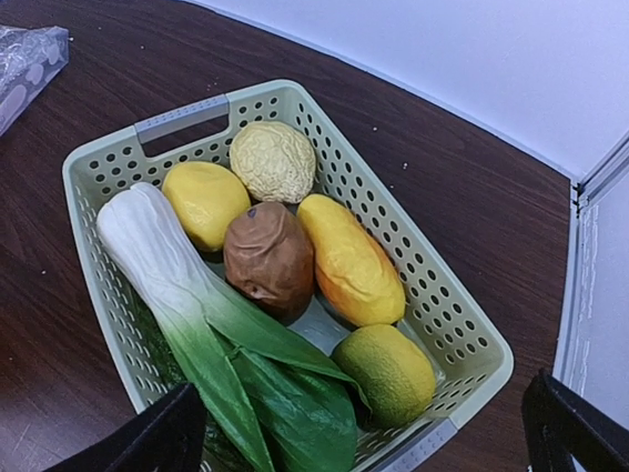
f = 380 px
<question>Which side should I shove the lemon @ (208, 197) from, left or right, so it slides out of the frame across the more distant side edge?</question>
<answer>Left.</answer>
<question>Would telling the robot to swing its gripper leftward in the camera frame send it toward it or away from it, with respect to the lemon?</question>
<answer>Toward it.</answer>
